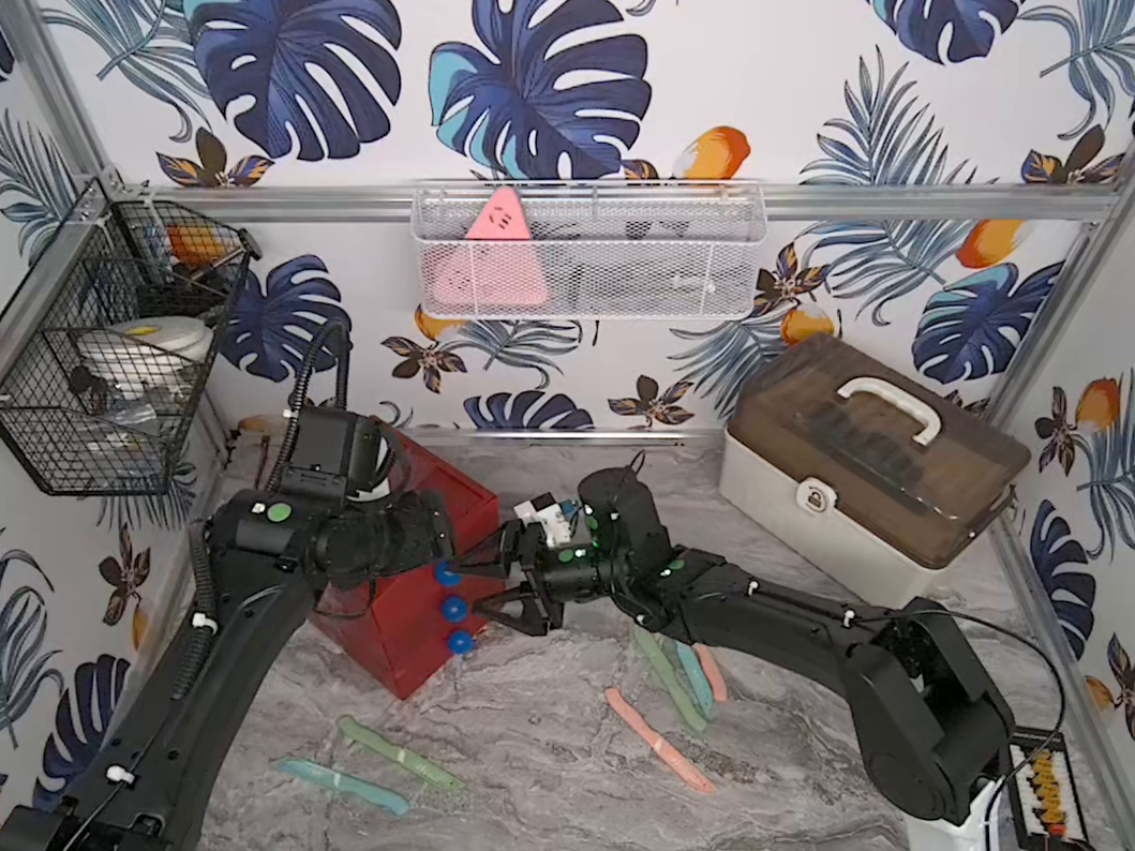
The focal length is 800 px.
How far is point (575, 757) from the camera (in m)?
0.920
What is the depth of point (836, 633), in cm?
57.7
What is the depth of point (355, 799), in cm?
88.7
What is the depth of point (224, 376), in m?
1.170
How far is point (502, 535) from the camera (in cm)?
79.9
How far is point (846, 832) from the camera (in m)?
0.868
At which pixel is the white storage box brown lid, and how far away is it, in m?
(831, 435), 0.946 m
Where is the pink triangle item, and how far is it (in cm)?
(496, 273), 89.4 cm
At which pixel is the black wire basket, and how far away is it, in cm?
(94, 379), 83.8 cm
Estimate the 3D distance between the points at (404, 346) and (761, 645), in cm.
74.2
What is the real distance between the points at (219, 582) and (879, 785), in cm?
47.1
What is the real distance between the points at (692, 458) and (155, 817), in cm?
93.7
